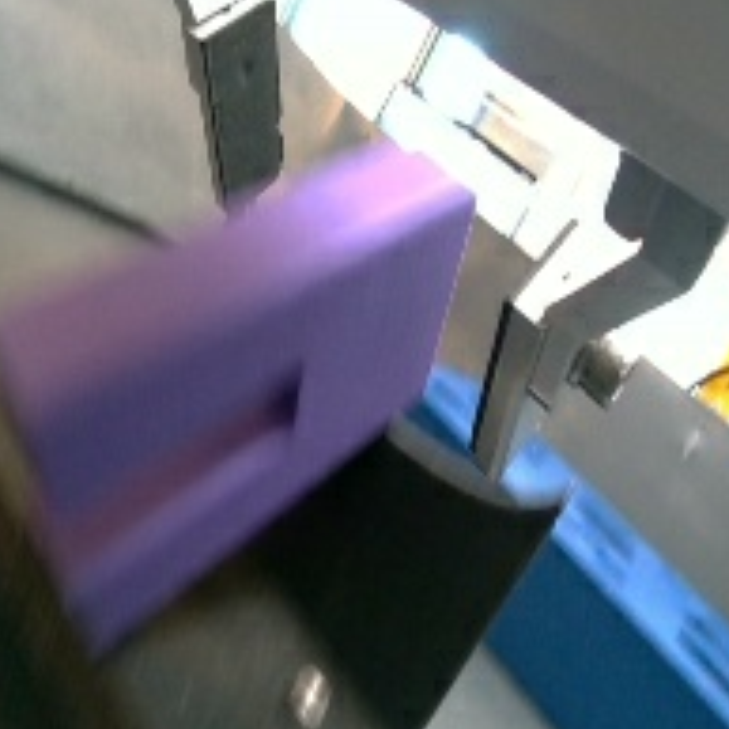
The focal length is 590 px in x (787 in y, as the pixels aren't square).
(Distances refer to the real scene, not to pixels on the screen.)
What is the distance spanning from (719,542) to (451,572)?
0.449 m

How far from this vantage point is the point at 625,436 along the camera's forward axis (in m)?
0.539

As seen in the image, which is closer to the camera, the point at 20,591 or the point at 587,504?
the point at 20,591

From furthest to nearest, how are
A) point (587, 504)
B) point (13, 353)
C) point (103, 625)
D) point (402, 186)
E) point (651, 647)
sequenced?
point (587, 504) → point (651, 647) → point (402, 186) → point (103, 625) → point (13, 353)

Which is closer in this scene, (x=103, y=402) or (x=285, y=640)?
(x=103, y=402)

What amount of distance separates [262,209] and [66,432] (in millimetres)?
57

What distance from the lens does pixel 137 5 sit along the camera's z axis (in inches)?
14.93

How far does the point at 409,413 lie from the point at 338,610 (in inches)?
5.06

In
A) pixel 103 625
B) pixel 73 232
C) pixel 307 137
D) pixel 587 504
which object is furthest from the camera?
pixel 307 137

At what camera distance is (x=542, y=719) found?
243 millimetres

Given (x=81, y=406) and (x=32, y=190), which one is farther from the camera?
(x=32, y=190)

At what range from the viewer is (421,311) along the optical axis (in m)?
0.143

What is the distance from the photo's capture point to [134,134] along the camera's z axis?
0.359 m

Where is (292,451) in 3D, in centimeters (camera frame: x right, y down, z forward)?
(-1.6, 1.4, 12.7)

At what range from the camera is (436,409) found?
10.97 inches

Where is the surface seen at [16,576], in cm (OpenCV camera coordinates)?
(-6.8, 3.1, 10.9)

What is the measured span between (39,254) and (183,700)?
7.26 inches

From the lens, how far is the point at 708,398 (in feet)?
1.868

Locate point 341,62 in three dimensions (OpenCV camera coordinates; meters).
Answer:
(-0.099, -0.957, 2.541)

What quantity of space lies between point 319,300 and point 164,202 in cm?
29.6

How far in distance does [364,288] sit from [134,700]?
0.076m

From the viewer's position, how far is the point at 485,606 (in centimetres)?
14.6

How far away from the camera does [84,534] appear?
0.317ft
